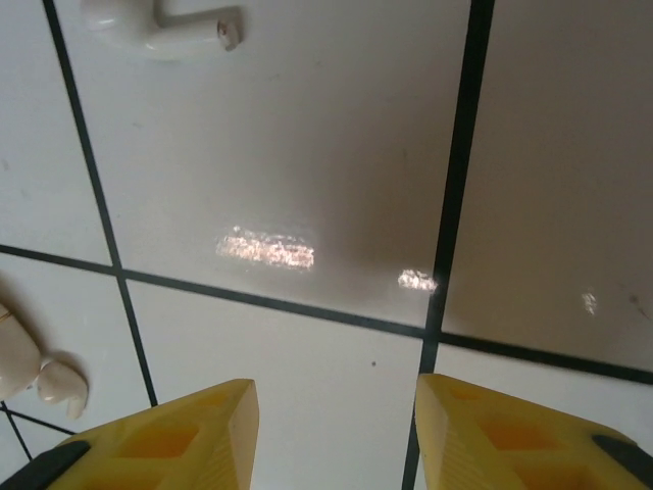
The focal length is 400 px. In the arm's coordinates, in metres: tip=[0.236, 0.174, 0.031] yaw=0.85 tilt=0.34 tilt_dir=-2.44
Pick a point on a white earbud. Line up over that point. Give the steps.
White earbud: at (126, 25)
Where the gripper would land: (360, 342)
Gap right in the image ≈ -0.049 m
Gap up in the image ≈ 0.079 m
Image right, in the arm's axes = (cos(yaw), sin(yaw)) = (cos(0.85), sin(0.85)) = (0.660, 0.751)
Image up, in the arm's axes = (-sin(yaw), cos(yaw)) = (-0.751, 0.660)
Move = gap right × image right + gap up × image up = -0.049 × (0.660, 0.751) + 0.079 × (-0.751, 0.660) = (-0.092, 0.015) m
Target = tip + move = (0.236, 0.174) + (-0.092, 0.015) = (0.144, 0.189) m
Distance to move = √((-0.092)² + 0.015²) = 0.093 m
Lined up already (within 0.02 m)? 0.093 ≥ 0.02, so no
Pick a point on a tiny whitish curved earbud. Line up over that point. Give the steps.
Tiny whitish curved earbud: at (59, 383)
Where the gripper would land: (360, 342)
Gap right in the image ≈ -0.121 m
Gap up in the image ≈ -0.042 m
Image right, in the arm's axes = (cos(yaw), sin(yaw)) = (cos(0.85), sin(0.85)) = (0.660, 0.751)
Image up, in the arm's axes = (-sin(yaw), cos(yaw)) = (-0.751, 0.660)
Move = gap right × image right + gap up × image up = -0.121 × (0.660, 0.751) + (-0.042) × (-0.751, 0.660) = (-0.048, -0.119) m
Target = tip + move = (0.236, 0.174) + (-0.048, -0.119) = (0.188, 0.055) m
Distance to move = √((-0.048)² + (-0.119)²) = 0.128 m
Lined up already (within 0.02 m)? 0.128 ≥ 0.02, so no
